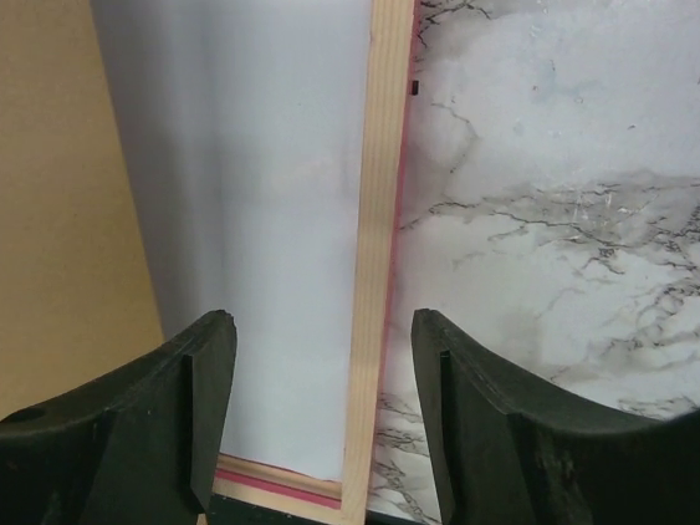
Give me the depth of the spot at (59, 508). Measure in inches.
2.3
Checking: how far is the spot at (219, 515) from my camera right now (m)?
0.335
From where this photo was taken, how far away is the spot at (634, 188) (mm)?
183
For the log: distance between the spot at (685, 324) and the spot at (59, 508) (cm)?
22.4
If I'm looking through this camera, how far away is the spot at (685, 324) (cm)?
20.1
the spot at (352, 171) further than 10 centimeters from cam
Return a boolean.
true
